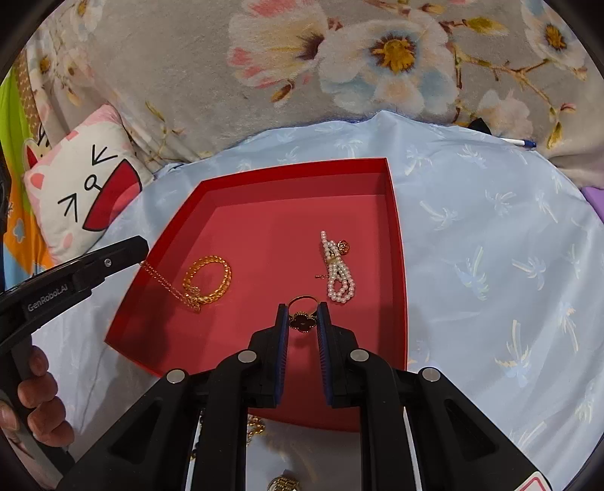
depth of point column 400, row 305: 13 cm
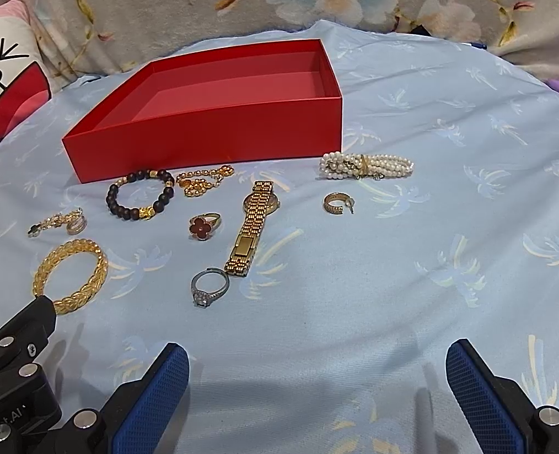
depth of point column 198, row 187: 25 cm
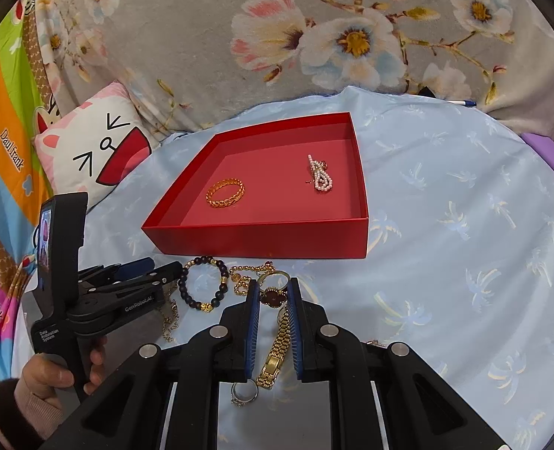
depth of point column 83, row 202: 12 cm
